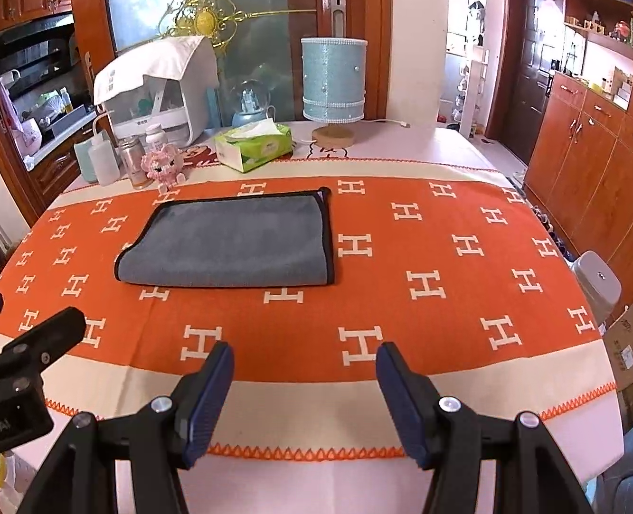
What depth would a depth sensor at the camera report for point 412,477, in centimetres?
19.2 centimetres

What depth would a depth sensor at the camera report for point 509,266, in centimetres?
36.3 centimetres

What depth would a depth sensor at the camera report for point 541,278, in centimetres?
34.6 centimetres

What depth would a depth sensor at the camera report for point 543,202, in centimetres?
161.6 centimetres

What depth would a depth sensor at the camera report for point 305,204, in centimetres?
44.0 centimetres

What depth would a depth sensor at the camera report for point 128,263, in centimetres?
33.4 centimetres

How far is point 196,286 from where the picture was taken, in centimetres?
33.8 centimetres

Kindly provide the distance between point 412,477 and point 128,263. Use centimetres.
41.5 centimetres

